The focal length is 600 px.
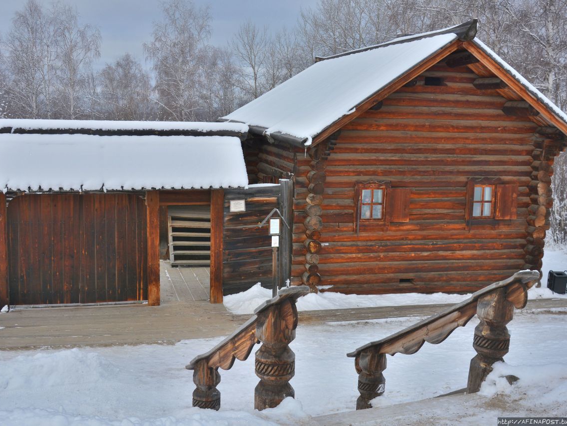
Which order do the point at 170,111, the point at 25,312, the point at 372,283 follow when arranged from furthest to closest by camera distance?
the point at 170,111 → the point at 372,283 → the point at 25,312

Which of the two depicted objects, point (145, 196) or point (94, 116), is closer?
point (145, 196)

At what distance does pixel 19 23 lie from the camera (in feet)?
107

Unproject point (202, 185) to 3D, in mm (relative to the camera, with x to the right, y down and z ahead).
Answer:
(-1401, -481, 10374)

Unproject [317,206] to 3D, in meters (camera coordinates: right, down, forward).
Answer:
(0.64, -0.13, 11.39)

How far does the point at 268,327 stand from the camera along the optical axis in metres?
4.55

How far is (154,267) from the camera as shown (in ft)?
35.2

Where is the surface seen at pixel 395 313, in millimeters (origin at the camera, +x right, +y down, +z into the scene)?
(2050, 1841, 11021)

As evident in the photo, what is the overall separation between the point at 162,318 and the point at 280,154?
449 cm

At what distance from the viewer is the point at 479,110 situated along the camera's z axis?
12.2 metres

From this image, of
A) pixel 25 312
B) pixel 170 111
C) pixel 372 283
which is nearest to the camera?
pixel 25 312

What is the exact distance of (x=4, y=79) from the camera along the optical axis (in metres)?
35.0

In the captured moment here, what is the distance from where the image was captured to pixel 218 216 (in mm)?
10993

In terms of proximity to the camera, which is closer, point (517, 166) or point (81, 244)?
point (81, 244)

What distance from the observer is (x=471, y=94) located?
12078mm

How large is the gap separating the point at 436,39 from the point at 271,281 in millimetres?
5655

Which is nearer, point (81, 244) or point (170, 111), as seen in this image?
point (81, 244)

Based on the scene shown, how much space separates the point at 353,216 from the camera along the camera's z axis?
1175 cm

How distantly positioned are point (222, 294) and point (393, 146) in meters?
4.36

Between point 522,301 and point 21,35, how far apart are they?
1318 inches

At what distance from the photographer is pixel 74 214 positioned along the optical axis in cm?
1045

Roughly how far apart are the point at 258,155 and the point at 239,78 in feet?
79.5

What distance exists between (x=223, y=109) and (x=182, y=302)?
85.7ft
